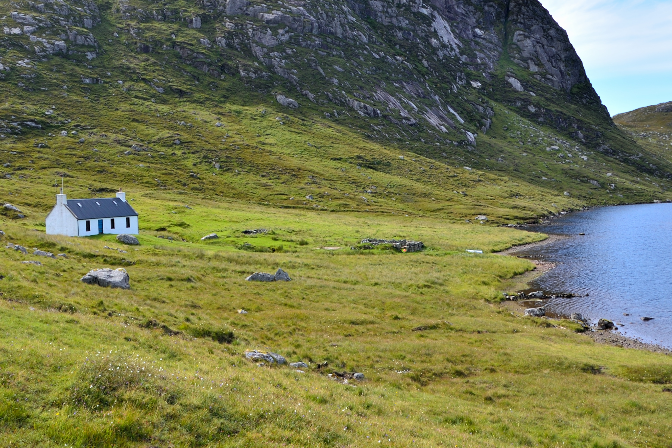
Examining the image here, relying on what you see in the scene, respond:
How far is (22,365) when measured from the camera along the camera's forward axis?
44.9 feet

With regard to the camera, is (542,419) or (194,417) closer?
(194,417)

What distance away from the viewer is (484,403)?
26.9m

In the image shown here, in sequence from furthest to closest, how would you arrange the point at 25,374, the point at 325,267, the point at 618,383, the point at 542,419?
the point at 325,267 → the point at 618,383 → the point at 542,419 → the point at 25,374

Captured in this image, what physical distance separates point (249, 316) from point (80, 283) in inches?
491

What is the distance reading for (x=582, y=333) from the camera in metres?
44.8

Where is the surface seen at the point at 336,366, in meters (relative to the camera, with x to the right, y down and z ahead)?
(-0.05, 8.63, 29.04)

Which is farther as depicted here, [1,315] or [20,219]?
[20,219]

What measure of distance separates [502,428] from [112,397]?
57.8ft

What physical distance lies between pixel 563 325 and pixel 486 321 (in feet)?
28.7

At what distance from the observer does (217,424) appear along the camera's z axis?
13.6 m

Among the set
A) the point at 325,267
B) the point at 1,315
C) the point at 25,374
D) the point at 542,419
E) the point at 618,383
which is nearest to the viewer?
the point at 25,374

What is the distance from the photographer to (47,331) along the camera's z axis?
772 inches

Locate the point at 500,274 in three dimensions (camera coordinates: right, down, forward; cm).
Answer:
(2246, 691, 6704)

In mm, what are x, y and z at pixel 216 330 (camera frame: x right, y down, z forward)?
(-7470, 6590, 29184)

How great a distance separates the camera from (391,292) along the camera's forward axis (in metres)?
50.1

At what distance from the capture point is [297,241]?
74646 millimetres

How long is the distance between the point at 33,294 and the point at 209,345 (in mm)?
10931

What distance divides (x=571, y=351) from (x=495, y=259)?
127 feet

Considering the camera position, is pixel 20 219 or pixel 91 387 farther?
pixel 20 219

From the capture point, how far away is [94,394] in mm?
13072

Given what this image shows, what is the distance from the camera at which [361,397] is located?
2162 centimetres

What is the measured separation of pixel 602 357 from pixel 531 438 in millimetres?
17244
